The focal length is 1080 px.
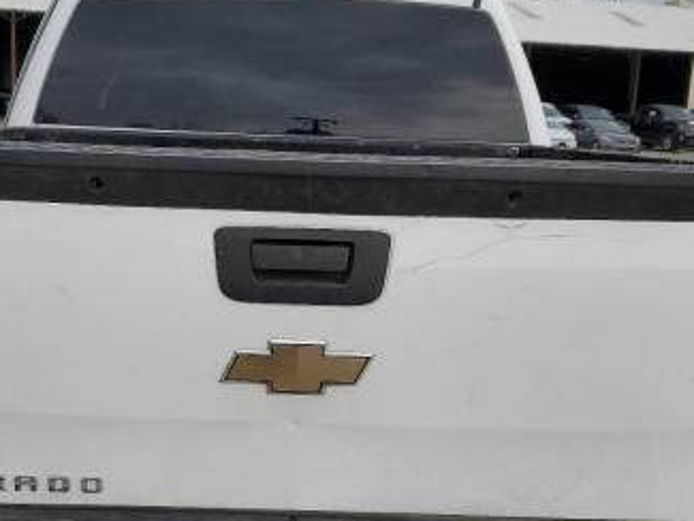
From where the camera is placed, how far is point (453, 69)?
13.8 feet

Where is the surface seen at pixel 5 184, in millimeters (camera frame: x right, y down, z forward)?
(-662, -147, 2068)

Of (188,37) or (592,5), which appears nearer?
(188,37)

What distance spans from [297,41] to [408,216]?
82.5 inches

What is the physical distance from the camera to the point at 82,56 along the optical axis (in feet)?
13.3

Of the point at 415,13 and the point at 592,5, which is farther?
the point at 592,5

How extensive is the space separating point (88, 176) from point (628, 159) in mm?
1668

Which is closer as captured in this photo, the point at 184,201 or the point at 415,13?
the point at 184,201

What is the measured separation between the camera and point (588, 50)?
45788mm

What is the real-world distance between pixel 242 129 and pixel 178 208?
189 cm

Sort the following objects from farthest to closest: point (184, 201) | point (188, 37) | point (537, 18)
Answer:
point (537, 18)
point (188, 37)
point (184, 201)

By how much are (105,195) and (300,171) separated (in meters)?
0.38

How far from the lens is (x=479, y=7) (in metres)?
4.31

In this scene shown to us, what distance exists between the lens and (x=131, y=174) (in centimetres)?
209

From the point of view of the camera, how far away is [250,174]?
2113mm

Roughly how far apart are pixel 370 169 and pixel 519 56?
2.36 meters

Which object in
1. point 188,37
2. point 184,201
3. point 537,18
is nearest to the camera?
point 184,201

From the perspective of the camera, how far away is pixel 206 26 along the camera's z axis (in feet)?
13.3

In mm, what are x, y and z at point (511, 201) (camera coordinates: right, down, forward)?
(323, -114, 2164)

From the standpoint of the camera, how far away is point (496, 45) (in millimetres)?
4246

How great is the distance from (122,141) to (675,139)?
128 feet

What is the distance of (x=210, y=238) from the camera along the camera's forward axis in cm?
211

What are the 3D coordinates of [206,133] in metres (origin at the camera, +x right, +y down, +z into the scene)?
(-0.49, -0.44, 3.77)
